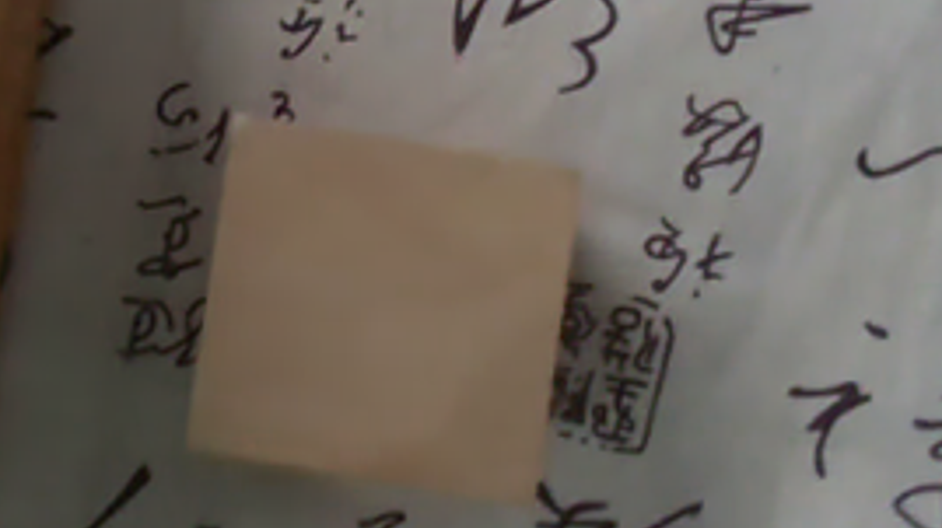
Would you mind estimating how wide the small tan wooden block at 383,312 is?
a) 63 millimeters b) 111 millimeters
a)
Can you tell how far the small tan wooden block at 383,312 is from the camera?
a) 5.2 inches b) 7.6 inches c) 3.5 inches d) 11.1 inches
d)
